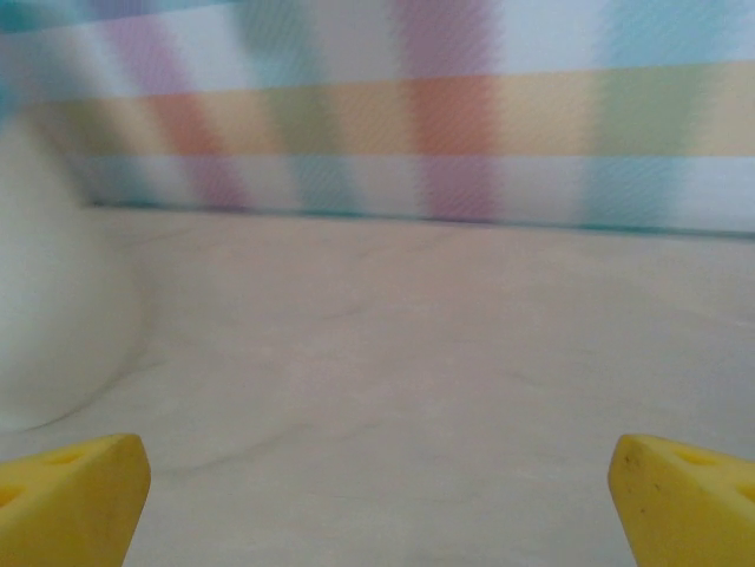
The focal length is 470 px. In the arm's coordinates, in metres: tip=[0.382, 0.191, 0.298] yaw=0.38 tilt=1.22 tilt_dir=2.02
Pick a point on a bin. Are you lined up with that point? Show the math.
Bin: pixel (47, 307)
Going straight down, the gripper lands: below the image
Offset right in the image: about -0.331 m
Offset up in the image: about 0.228 m
Image right, in the arm's axes = (cos(yaw), sin(yaw)) = (cos(0.38), sin(0.38)) = (0.929, 0.371)
Image up, in the arm's axes = (-sin(yaw), cos(yaw)) = (-0.371, 0.929)
Move = offset right * image right + offset up * image up = -0.331 * (0.929, 0.371) + 0.228 * (-0.371, 0.929) = (-0.392, 0.089) m
Goal = tip + move = (0.382, 0.191) + (-0.392, 0.089) = (-0.010, 0.280) m
Distance to move = sqrt((-0.392)^2 + 0.089^2) = 0.402 m
Lined up (within 0.02 m)? 0.402 >= 0.02, so no
